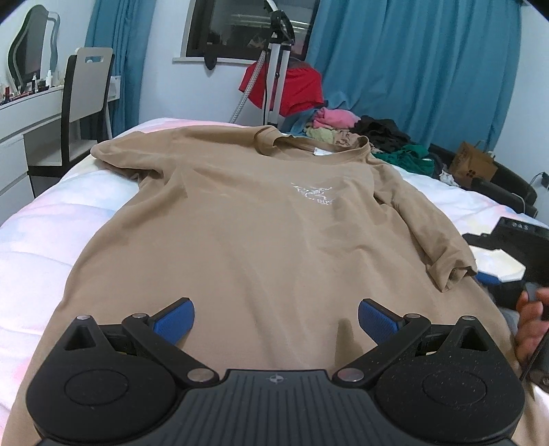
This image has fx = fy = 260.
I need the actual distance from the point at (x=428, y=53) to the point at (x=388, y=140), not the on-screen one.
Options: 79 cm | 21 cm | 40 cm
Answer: 79 cm
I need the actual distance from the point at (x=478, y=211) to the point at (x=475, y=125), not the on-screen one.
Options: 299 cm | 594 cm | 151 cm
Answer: 151 cm
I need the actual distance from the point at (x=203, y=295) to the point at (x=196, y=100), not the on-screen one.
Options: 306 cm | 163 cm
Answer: 163 cm
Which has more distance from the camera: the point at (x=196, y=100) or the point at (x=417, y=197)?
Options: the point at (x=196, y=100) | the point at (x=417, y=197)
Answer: the point at (x=196, y=100)
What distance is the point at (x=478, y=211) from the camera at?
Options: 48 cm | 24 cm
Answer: 48 cm
